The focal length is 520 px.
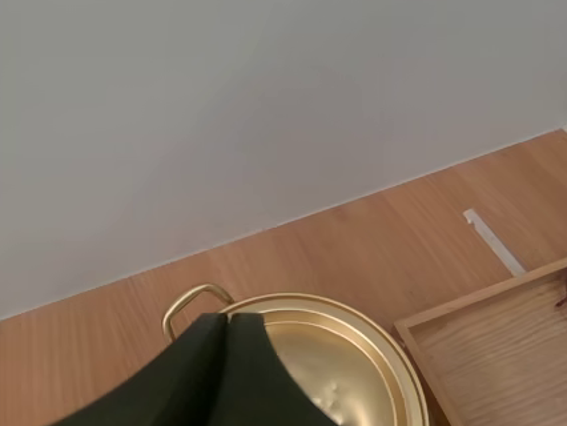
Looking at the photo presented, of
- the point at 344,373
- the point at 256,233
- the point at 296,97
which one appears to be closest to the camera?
the point at 344,373

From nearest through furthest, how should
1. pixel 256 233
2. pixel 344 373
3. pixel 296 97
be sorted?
pixel 344 373
pixel 296 97
pixel 256 233

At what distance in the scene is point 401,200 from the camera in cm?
51.5

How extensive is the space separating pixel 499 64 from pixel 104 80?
13.31 inches

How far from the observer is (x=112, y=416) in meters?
0.071

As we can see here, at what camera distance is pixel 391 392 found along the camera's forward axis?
32.5 cm

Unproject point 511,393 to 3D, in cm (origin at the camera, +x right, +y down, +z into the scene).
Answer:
(16.4, 13.0, 37.6)

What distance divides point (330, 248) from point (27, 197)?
25.9 cm

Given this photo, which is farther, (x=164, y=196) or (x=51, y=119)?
(x=164, y=196)

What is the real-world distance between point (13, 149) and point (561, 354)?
0.423 metres

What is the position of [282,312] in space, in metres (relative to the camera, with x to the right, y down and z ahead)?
(0.000, 0.069, 0.365)

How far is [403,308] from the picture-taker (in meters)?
0.438

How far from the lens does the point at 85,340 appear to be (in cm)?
44.6

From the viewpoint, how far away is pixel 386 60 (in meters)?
0.413

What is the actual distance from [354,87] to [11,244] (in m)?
0.303

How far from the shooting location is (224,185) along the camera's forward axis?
1.471 ft

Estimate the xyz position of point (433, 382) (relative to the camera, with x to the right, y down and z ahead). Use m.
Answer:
(0.106, 0.121, 0.372)

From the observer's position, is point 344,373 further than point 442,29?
No

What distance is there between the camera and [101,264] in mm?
463

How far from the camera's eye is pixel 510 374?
1.261ft

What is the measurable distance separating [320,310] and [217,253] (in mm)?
161

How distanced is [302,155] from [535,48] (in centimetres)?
23.2
